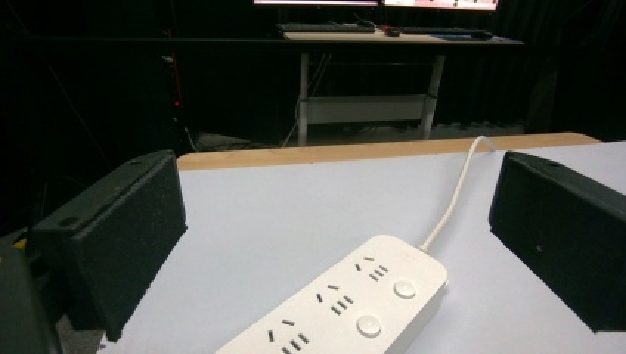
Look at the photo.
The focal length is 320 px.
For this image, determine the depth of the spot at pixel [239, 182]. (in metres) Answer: ~0.419 m
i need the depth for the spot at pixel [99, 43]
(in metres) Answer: ~0.978 m
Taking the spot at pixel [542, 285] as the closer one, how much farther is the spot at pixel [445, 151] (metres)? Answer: ~0.274 m
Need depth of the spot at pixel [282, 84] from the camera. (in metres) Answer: ~2.097 m
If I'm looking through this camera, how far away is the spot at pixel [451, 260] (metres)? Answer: ~0.303 m
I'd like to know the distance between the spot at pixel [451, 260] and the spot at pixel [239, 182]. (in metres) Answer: ~0.265 m
